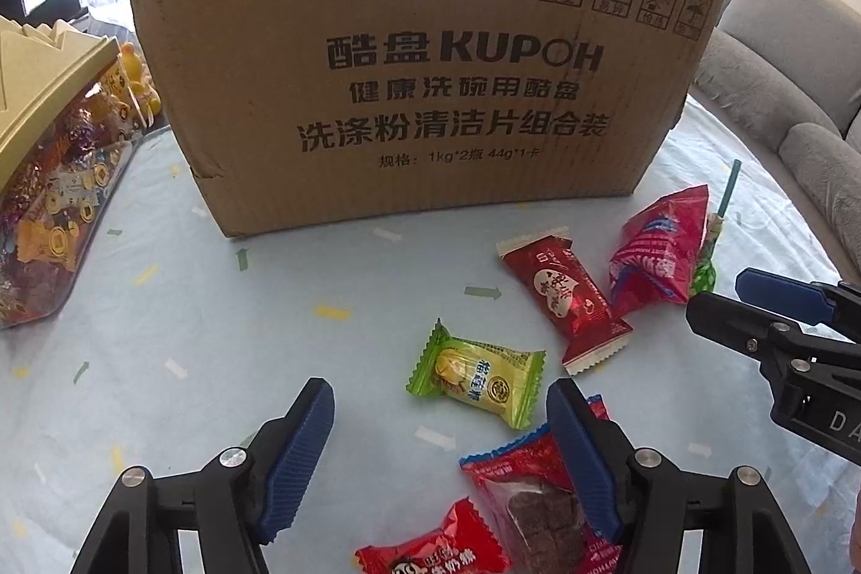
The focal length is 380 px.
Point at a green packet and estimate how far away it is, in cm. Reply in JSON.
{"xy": [497, 379], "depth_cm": 12.3}
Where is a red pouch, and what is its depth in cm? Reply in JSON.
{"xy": [422, 566], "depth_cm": 8.8}
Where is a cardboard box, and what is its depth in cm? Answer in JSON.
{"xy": [351, 49], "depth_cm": 10.3}
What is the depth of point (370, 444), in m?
0.12
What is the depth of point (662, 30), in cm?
10.5
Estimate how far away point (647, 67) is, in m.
0.12
